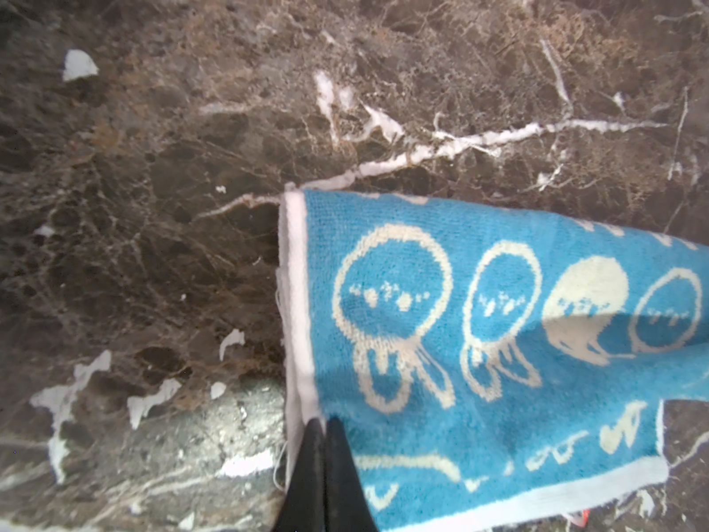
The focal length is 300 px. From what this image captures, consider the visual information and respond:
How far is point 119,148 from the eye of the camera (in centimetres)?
9.4

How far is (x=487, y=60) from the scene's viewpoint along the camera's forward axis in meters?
0.152

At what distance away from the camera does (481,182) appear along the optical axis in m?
0.157

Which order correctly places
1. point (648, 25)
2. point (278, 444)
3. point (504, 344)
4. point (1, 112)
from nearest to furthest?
point (1, 112)
point (278, 444)
point (504, 344)
point (648, 25)

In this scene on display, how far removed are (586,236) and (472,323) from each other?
7.2 cm

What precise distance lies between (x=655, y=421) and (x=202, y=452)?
24.5 centimetres

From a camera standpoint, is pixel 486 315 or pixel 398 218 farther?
pixel 486 315

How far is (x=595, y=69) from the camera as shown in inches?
7.15

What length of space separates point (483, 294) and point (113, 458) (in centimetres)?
15.6

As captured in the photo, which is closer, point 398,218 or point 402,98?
point 398,218

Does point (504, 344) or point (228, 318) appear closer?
point (228, 318)

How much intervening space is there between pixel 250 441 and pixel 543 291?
146mm

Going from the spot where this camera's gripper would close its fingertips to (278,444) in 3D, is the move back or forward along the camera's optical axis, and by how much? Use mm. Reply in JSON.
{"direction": "forward", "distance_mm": 32}

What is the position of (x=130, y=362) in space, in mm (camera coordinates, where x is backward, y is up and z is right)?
(-101, -33, -82)

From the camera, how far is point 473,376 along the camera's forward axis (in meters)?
0.135

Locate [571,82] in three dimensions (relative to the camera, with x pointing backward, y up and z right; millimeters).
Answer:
(-175, 92, 116)

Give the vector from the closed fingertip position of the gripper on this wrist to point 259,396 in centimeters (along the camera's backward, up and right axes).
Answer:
(-2.7, 0.0, -2.9)

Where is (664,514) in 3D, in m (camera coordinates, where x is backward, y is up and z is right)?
(-0.251, -0.174, 0.230)

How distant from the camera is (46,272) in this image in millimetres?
89

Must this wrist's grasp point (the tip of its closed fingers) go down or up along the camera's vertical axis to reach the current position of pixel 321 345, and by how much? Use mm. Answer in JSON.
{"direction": "up", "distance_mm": 26}

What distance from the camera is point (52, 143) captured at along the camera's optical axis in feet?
0.285

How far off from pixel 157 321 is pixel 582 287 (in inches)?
7.58

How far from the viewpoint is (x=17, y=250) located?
0.085 m

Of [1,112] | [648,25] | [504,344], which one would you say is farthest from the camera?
[648,25]

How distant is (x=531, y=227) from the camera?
13.9 centimetres

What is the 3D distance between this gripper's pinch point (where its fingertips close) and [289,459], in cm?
2.1
